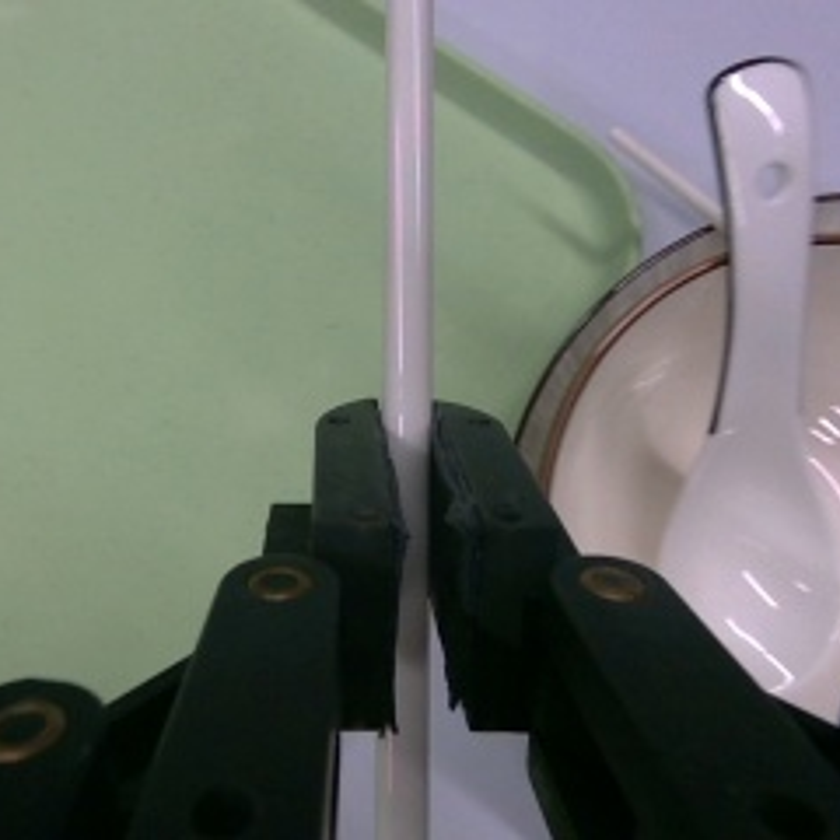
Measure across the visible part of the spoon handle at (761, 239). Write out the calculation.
True span: about 6.9 cm
Edges: (758, 64), (766, 428)
Apparent span = sqrt((766 - 758)^2 + (428 - 64)^2) = 364 px
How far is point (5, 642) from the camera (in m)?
0.209
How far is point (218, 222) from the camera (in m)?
0.222
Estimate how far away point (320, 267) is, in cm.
21.7
